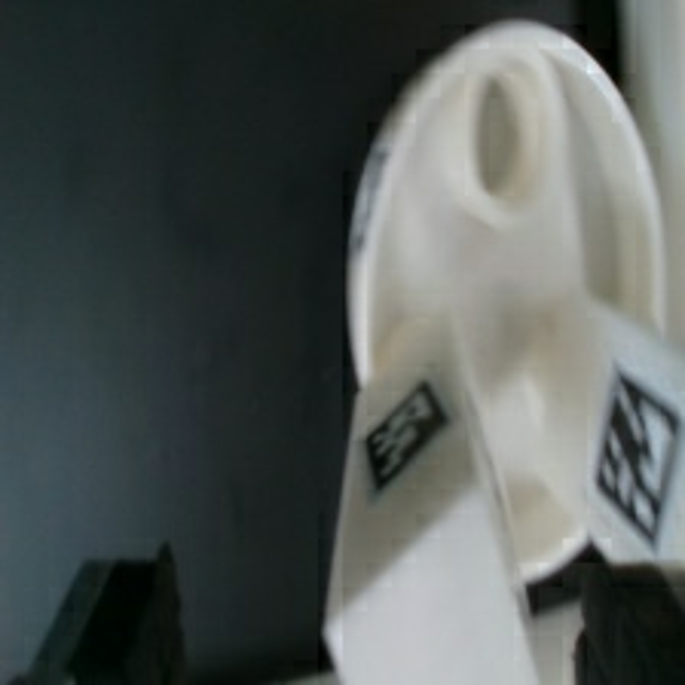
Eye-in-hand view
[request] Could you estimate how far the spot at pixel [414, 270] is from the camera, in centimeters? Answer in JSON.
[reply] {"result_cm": 17.3}
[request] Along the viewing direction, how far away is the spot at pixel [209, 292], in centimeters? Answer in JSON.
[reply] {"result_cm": 17.4}
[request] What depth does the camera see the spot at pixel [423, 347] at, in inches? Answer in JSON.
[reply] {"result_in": 5.9}
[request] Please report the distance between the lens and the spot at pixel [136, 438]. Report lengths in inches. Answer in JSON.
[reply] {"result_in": 7.0}
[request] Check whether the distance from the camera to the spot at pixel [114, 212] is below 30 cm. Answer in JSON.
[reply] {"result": true}
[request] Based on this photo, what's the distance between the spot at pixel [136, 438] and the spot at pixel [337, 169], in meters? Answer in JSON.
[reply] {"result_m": 0.093}
